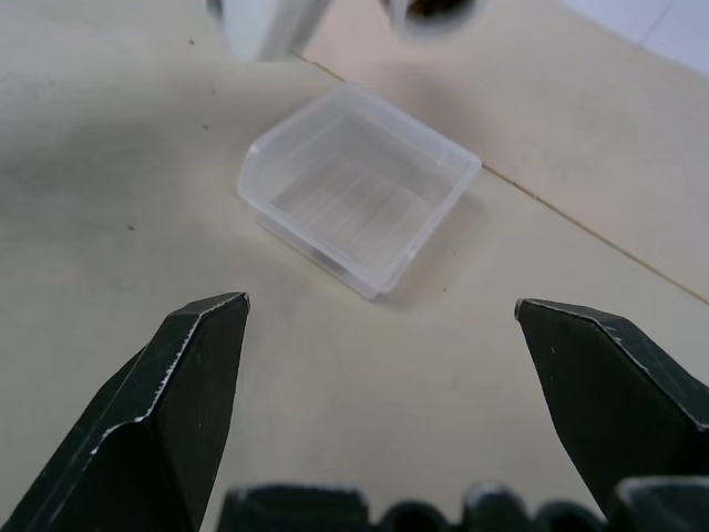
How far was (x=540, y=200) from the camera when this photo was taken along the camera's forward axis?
343 mm

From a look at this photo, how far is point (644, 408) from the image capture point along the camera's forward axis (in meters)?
0.064

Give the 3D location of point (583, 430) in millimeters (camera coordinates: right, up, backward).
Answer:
(42, -30, -78)

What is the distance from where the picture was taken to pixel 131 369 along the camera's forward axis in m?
0.065

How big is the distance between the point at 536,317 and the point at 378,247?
7.03 inches

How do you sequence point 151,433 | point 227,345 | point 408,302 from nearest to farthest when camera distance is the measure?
point 151,433 < point 227,345 < point 408,302

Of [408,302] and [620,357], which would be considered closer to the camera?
[620,357]

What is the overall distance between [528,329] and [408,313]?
0.151 m

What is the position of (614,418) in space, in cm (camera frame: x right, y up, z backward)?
(4.3, -2.5, -7.0)

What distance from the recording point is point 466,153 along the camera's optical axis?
0.317m

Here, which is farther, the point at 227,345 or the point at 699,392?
the point at 227,345

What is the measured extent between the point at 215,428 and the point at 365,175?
0.249 metres

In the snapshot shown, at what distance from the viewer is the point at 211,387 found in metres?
0.076

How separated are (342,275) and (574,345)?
7.02 inches

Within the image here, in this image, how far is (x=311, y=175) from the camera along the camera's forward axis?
293 mm

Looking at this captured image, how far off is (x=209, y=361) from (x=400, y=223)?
223 mm

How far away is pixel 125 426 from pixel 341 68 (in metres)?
0.368

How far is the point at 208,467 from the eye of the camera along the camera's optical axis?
74 millimetres

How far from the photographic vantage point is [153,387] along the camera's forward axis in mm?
61

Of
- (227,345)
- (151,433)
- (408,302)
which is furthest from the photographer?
(408,302)

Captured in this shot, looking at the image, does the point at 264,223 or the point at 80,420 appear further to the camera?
the point at 264,223

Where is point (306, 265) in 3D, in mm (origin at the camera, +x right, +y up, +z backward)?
(-25, 0, -255)

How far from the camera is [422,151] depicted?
32.1cm
